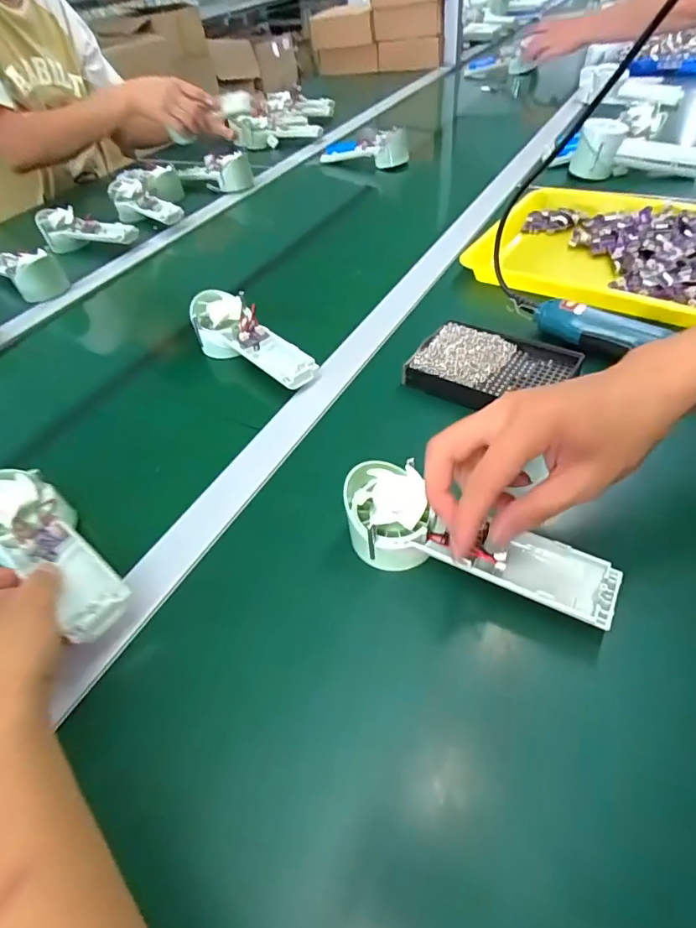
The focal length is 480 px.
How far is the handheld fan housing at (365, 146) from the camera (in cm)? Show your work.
Edges: (320, 156), (408, 148)
Real span ≈ 17.0 cm
Span in pixels = sqrt((408 - 320)^2 + (156 - 148)^2) = 88 px
Depth = focal length * real span / span in pixels = 480 * 17.0 / 88 = 92.7 cm
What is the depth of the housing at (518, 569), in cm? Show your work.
Edges: (343, 501), (622, 576)
Real span ≈ 19.0 cm
Span in pixels = sqrt((622 - 343)^2 + (576 - 501)^2) = 289 px
Depth = focal length * real span / span in pixels = 480 * 19.0 / 289 = 31.6 cm
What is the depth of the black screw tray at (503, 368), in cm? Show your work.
Edges: (423, 342), (572, 377)
Real span ≈ 14.4 cm
Span in pixels = sqrt((572 - 423)^2 + (377 - 342)^2) = 153 px
Depth = focal length * real span / span in pixels = 480 * 14.4 / 153 = 45.2 cm
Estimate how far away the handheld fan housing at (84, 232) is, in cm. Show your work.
Edges: (41, 236), (136, 226)
Real span ≈ 15.1 cm
Span in pixels = sqrt((136 - 41)^2 + (236 - 226)^2) = 96 px
Depth = focal length * real span / span in pixels = 480 * 15.1 / 96 = 75.5 cm
